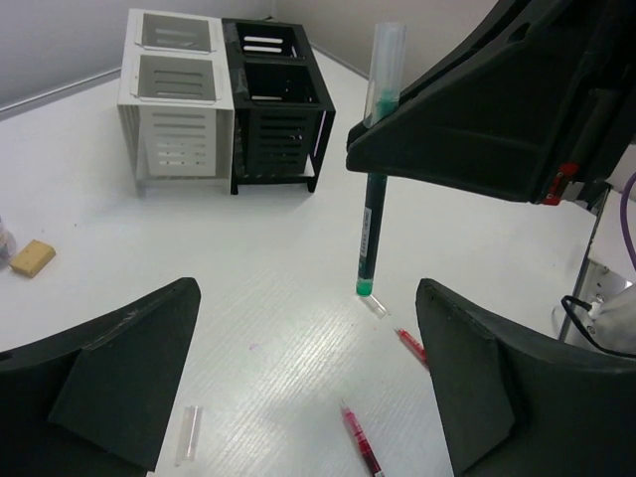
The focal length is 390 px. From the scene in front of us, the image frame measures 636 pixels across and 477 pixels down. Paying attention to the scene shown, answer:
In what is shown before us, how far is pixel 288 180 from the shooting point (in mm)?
508

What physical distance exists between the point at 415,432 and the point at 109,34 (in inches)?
27.43

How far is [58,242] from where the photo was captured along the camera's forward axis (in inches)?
15.75

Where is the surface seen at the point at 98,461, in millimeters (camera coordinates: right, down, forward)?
(-49, 49, 85)

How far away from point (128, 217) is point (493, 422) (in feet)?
1.441

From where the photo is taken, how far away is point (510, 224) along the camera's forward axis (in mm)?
558

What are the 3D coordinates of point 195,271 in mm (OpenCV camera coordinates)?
(-133, 30, 412)

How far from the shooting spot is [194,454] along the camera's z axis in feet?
1.025

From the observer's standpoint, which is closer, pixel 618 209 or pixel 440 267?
pixel 440 267

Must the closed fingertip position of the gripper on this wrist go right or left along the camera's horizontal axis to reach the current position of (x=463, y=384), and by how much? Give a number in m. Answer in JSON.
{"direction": "right", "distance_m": 0.044}

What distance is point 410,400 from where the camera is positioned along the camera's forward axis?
37.5cm

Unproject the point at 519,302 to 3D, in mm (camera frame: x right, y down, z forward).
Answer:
(244, 73, 475)

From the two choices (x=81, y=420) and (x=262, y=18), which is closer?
(x=81, y=420)

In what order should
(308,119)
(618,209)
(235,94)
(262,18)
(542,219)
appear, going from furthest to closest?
(262,18)
(618,209)
(542,219)
(308,119)
(235,94)

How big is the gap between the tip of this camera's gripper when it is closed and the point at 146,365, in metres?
0.062

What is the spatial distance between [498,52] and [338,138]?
46.8cm

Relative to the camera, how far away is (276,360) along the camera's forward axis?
1.224 ft

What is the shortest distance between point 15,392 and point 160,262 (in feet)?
1.210

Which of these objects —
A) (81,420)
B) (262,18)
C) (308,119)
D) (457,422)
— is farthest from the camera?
(262,18)

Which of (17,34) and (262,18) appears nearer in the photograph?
(17,34)

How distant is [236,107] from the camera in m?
0.387

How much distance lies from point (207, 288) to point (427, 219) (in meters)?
0.303

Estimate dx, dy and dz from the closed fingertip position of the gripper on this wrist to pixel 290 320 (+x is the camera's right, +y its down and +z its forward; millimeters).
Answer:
(-25, 63, 251)

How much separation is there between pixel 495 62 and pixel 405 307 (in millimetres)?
329

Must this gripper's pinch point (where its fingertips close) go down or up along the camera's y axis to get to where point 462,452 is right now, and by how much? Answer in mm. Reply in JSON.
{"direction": "down", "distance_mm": 40}

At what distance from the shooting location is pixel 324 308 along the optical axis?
0.416 m

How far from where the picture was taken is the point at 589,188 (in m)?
0.153
